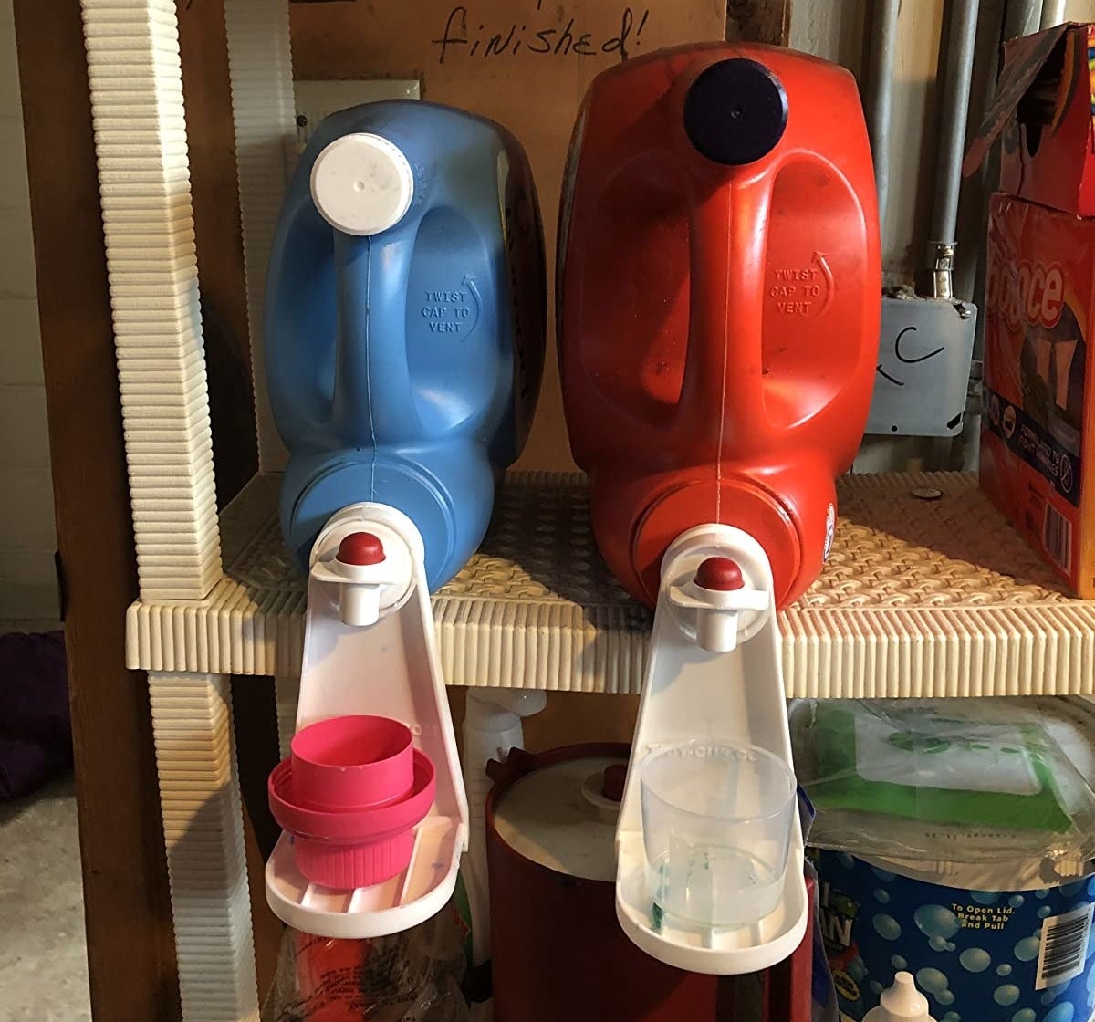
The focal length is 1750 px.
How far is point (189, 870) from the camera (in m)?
0.868
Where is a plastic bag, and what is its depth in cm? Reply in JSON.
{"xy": [371, 977], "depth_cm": 88.8}
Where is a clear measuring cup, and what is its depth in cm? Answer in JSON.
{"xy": [716, 829], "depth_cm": 75.9}
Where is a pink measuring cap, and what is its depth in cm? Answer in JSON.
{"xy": [352, 798], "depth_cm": 74.6}
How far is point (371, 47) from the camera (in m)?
1.038
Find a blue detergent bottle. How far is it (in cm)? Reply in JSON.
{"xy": [406, 321], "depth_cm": 80.8}
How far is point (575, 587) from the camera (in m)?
0.851
